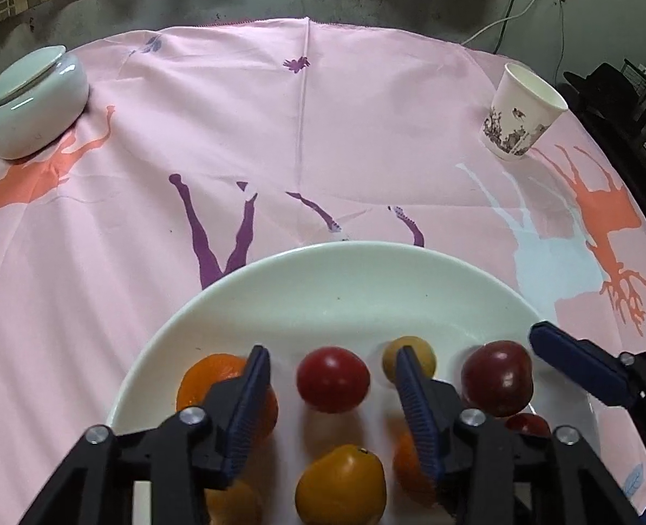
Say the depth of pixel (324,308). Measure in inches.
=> 6.6 in
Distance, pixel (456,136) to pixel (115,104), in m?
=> 0.347 m
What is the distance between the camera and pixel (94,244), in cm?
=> 18.7 cm
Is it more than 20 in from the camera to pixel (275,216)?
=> No
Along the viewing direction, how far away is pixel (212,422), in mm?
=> 78 mm
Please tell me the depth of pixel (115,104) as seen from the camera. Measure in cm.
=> 26.5 cm
